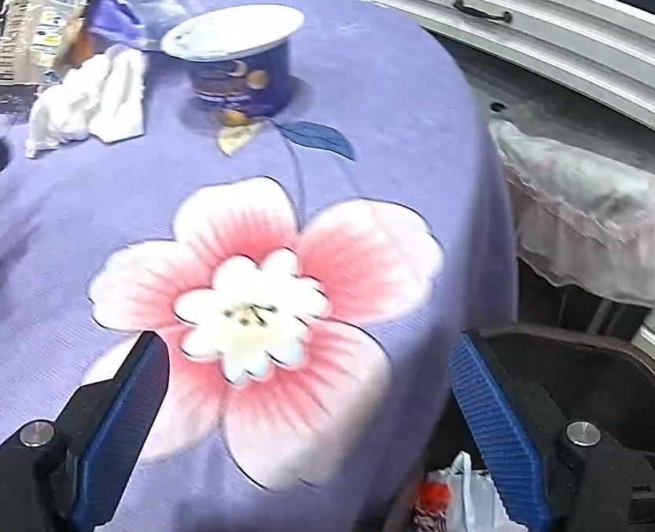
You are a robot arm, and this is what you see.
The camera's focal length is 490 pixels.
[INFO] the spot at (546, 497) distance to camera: 6.7 centimetres.
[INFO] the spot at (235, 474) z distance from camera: 15.4 centimetres.
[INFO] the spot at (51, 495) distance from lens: 6.4 centimetres.
